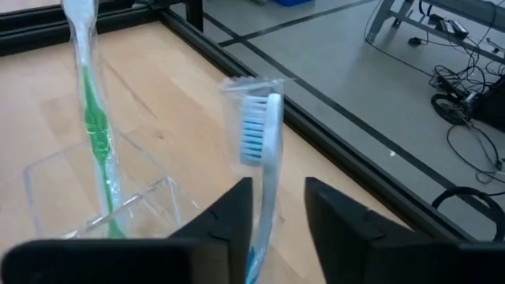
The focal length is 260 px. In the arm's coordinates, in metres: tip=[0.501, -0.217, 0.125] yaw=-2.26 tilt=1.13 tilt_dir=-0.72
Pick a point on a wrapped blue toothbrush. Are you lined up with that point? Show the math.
Wrapped blue toothbrush: at (262, 150)
Where the gripper would land if lowered vertically: (278, 186)
Gap right in the picture ≈ -0.008 m
Gap up in the picture ≈ 0.002 m
Picture right, in the arm's axes = (cos(yaw), sin(yaw)) = (cos(-2.26), sin(-2.26)) = (-0.636, -0.772)
Picture up, in the arm's axes = (-sin(yaw), cos(yaw)) = (0.772, -0.636)
Move = gap right · picture right + gap up · picture up = -0.008 · (-0.636, -0.772) + 0.002 · (0.772, -0.636) = (0.007, 0.005) m
Target = tip + move = (0.501, -0.217) + (0.007, 0.005) = (0.508, -0.212) m
Distance to move = √(0.007² + 0.005²) = 0.009 m
Lined up (within 0.02 m)? 0.009 < 0.02, so yes
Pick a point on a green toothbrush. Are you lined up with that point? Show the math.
Green toothbrush: at (95, 118)
Where the gripper would land if lowered vertically: (278, 186)
Gap right in the picture ≈ -0.104 m
Gap up in the picture ≈ 0.053 m
Picture right, in the arm's axes = (cos(yaw), sin(yaw)) = (cos(-2.26), sin(-2.26)) = (-0.636, -0.772)
Picture up, in the arm's axes = (-sin(yaw), cos(yaw)) = (0.772, -0.636)
Move = gap right · picture right + gap up · picture up = -0.104 · (-0.636, -0.772) + 0.053 · (0.772, -0.636) = (0.107, 0.047) m
Target = tip + move = (0.501, -0.217) + (0.107, 0.047) = (0.608, -0.170) m
Distance to move = √(0.107² + 0.047²) = 0.117 m
Lined up (within 0.02 m)? 0.117 ≥ 0.02, so no
